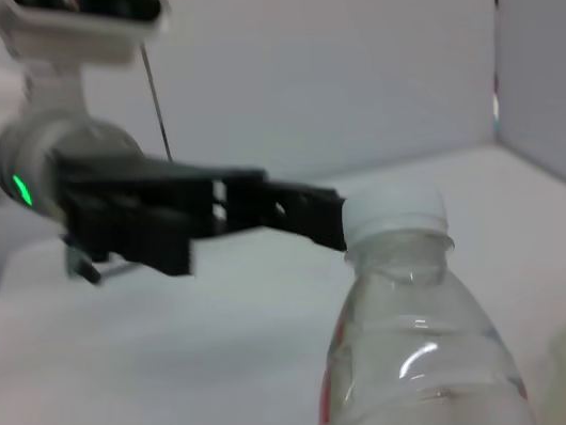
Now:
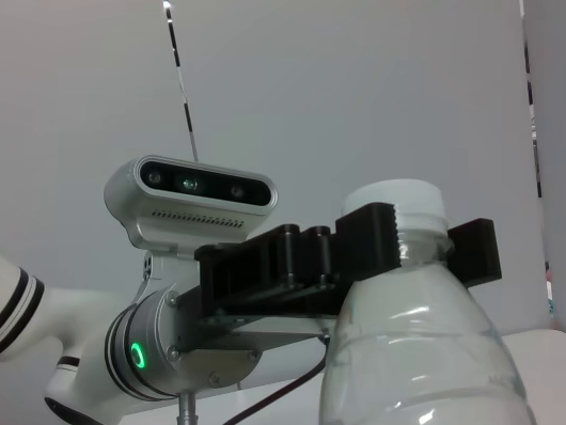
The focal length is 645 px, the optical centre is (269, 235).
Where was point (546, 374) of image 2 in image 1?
[481, 188]
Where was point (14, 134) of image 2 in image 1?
out of view
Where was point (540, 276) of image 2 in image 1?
[487, 88]
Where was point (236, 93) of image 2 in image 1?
out of view
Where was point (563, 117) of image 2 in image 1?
out of view
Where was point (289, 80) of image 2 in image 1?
out of view
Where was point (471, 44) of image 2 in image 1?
out of view
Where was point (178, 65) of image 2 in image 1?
out of view
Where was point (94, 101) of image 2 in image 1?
out of view
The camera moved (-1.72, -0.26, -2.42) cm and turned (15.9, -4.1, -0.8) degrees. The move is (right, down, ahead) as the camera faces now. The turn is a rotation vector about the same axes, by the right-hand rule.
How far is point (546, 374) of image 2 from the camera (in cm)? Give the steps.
Same point in image 1: (481, 188)
Lens distortion: small
Without the rotation = (481, 188) rotated by (-15.9, 4.1, 0.8) degrees = (538, 374)
Disparity in x = 538 - 546 = -8 px, too small to triangulate
Estimated depth ~ 69.3 cm
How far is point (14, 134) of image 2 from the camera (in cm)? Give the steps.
Same point in image 1: out of view, so can't triangulate
Estimated depth ~ 71.9 cm
